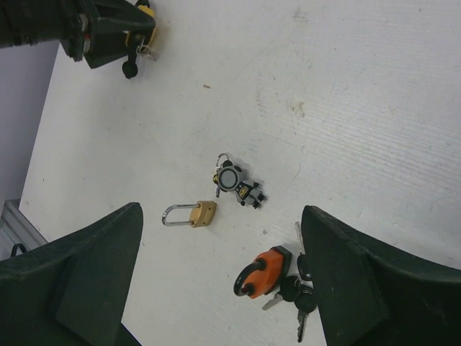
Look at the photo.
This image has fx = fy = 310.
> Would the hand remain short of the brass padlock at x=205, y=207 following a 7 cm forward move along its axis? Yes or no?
yes
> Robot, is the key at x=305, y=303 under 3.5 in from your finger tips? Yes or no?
no
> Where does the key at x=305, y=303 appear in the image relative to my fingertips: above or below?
The key at x=305, y=303 appears below the fingertips in the image.
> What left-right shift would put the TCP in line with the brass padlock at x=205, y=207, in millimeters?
Estimate: 21 mm left.
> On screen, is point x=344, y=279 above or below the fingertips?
In the picture, point x=344, y=279 is below the fingertips.
